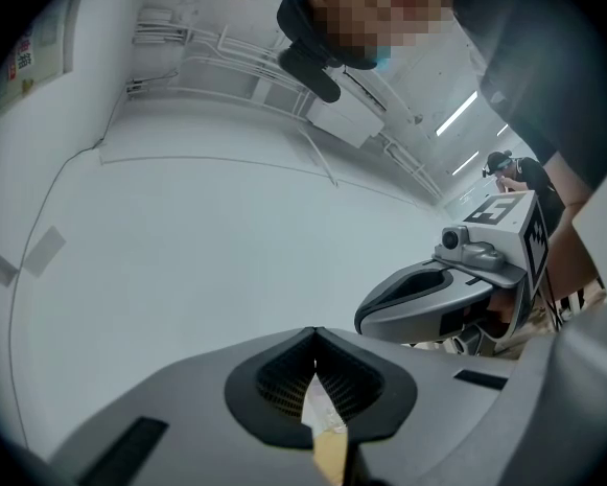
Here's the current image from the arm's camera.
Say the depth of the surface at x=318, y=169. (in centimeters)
135.5 cm
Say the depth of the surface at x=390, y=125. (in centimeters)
236.6 cm
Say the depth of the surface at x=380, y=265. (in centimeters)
101.1 cm
